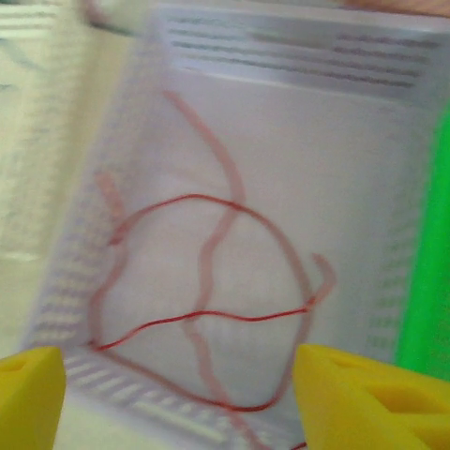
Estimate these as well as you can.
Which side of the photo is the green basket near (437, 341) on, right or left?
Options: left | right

right

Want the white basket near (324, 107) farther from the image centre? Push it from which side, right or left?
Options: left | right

left

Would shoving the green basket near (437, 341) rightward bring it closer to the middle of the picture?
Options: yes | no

no

